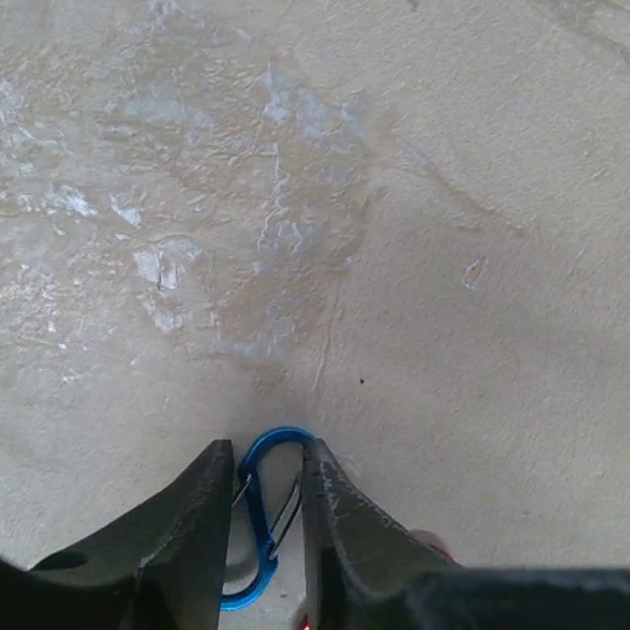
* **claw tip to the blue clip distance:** 2.5 centimeters.
